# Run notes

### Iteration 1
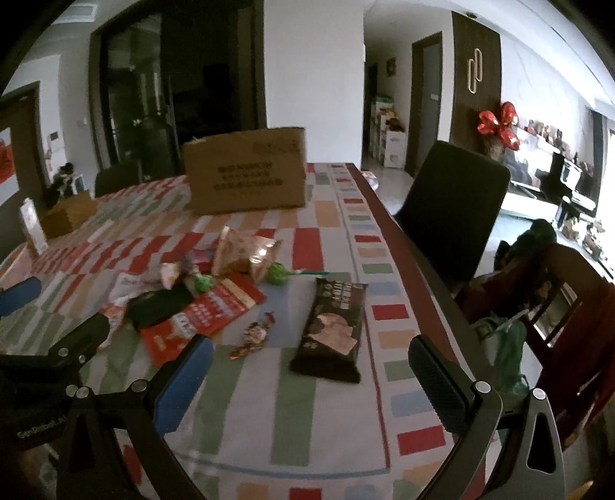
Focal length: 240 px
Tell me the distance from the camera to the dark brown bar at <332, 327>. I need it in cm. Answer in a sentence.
The distance between the lens and the dark brown bar at <332, 327> is 22.1 cm.
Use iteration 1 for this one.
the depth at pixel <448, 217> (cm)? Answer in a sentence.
From where the picture was taken, pixel <448, 217> is about 62.9 cm away.
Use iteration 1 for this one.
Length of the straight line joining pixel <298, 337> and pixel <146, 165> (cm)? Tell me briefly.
The distance separating pixel <298, 337> and pixel <146, 165> is roughly 207.9 cm.

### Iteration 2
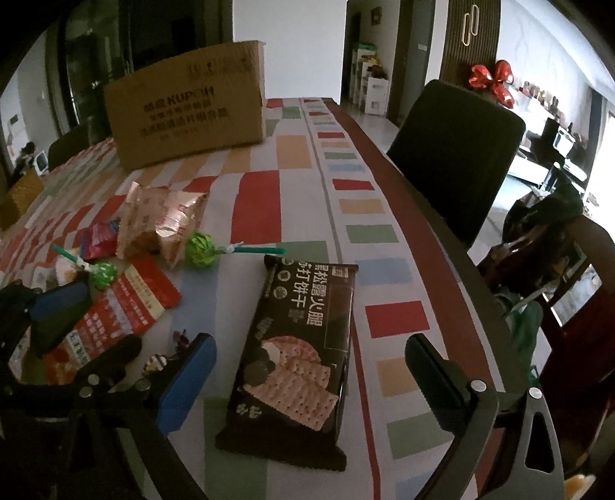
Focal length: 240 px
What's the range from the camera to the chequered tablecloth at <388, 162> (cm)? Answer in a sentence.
The camera is separated from the chequered tablecloth at <388, 162> by 27.4 cm.
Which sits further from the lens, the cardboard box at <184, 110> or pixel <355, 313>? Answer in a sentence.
Comparing the cardboard box at <184, 110> and pixel <355, 313>, the more distant object is the cardboard box at <184, 110>.
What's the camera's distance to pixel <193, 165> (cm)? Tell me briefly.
The camera sees pixel <193, 165> at a depth of 26.6 cm.
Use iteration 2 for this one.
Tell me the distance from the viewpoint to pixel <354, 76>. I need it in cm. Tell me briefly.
Measured from the camera, pixel <354, 76> is 285.7 cm away.
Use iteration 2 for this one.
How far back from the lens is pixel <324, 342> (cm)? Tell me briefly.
Pixel <324, 342> sits 11.6 cm from the camera.

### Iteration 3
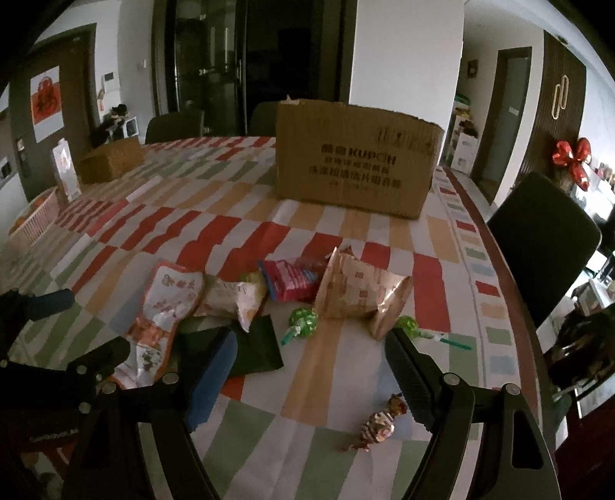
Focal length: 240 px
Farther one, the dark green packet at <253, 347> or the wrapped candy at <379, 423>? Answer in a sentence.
Ranking the dark green packet at <253, 347> and the wrapped candy at <379, 423> by depth, the farther comes out as the dark green packet.
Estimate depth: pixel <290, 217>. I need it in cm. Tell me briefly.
The camera sees pixel <290, 217> at a depth of 33.5 cm.

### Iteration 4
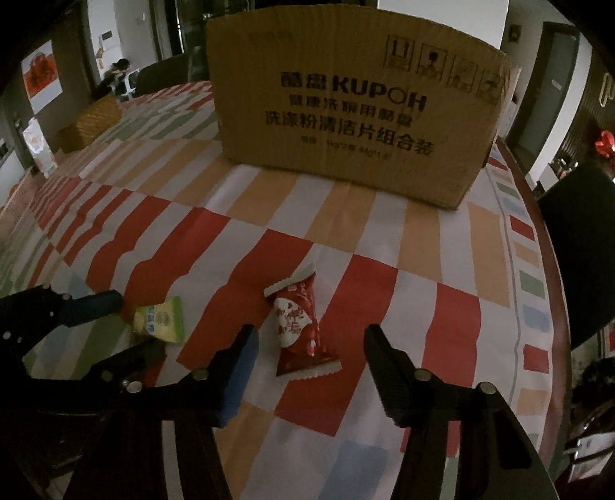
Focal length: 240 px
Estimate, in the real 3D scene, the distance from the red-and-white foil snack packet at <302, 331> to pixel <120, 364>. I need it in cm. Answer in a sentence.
Going straight from the red-and-white foil snack packet at <302, 331> to pixel <120, 364> covers 10.4 cm.
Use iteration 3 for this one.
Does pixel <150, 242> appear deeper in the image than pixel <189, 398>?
yes
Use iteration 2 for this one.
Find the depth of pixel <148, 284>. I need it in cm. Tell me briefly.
Measured from the camera, pixel <148, 284> is 14.0 cm away.
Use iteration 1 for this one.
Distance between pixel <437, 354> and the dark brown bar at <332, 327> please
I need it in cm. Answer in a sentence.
The real-world distance between pixel <437, 354> and the dark brown bar at <332, 327> is approximately 14.5 cm.
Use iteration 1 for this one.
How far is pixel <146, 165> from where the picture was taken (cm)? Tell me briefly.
Pixel <146, 165> has a depth from the camera of 150.4 cm.
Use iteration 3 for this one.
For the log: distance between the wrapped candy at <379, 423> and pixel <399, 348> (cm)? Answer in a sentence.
The Euclidean distance from the wrapped candy at <379, 423> to pixel <399, 348> measures 8.7 cm.
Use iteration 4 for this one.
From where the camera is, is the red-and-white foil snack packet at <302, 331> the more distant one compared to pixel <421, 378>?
yes
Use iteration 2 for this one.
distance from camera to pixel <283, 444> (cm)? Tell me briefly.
From the lens, pixel <283, 444> is about 8.5 cm away.
